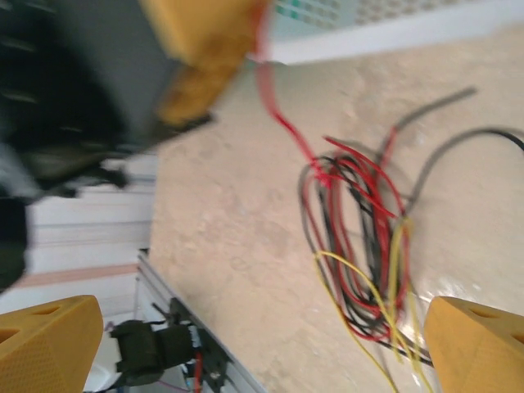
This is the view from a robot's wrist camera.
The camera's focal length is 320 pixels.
How far must you still advance to be level with the white perforated plastic basket at x=413, y=20? In mm, please. Just the number.
Answer: 120
The white perforated plastic basket at x=413, y=20 on the left side of the tool? Reply YES or NO.
Answer: NO.
To aim straight at the white perforated plastic basket at x=413, y=20, how far up or down in the tool frame should the gripper travel? In mm, please.
Answer: up by 78
